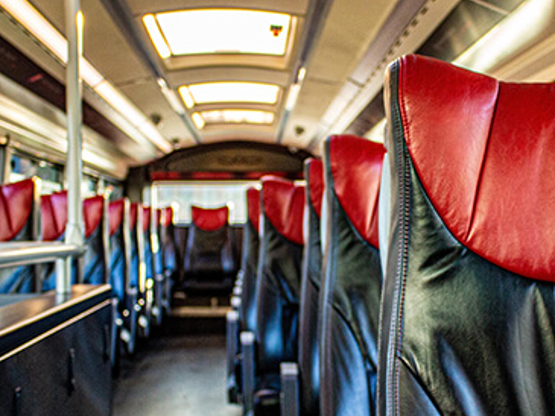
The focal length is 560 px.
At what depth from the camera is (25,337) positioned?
1.25m

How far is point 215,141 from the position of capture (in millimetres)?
11679

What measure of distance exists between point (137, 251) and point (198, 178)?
21.2 feet

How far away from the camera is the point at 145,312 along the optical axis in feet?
19.4

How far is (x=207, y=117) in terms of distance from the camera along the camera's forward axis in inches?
365

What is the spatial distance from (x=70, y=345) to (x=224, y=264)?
22.5 feet

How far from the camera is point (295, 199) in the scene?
3.34 metres

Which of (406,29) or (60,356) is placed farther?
(406,29)

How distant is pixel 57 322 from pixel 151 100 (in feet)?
19.7

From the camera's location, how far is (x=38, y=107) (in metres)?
5.72

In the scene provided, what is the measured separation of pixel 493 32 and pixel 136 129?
19.4 ft

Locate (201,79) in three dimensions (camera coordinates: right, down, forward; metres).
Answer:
(-0.83, -1.43, 6.52)

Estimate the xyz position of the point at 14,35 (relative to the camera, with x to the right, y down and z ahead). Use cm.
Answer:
(-179, -118, 417)

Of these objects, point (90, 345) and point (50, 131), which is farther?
point (50, 131)

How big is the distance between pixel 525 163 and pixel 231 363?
2.84 metres

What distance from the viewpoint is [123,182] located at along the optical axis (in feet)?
38.3

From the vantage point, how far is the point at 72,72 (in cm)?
193

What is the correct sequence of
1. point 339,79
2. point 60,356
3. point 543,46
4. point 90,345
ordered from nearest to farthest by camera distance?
point 60,356 < point 90,345 < point 543,46 < point 339,79

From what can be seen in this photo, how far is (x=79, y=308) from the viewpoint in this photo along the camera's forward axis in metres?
1.66

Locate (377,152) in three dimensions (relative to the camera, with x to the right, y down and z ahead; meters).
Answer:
(0.32, -0.17, 1.74)

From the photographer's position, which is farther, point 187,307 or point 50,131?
point 187,307

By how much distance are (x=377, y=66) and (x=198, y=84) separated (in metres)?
2.36

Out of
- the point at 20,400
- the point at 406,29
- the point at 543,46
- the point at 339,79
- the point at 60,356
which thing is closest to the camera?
the point at 20,400
